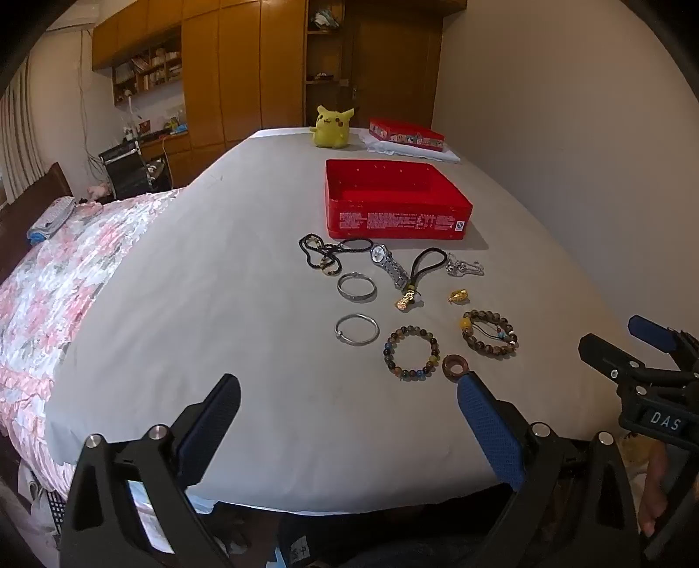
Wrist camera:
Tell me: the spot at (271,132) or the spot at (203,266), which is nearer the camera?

The spot at (203,266)

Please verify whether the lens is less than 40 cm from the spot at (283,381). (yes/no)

Yes

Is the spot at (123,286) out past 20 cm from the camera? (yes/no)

Yes

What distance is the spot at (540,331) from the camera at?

30.6 cm

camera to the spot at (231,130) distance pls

189.6 cm

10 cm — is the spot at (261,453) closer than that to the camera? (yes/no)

No

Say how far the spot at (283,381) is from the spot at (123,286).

33.4 cm

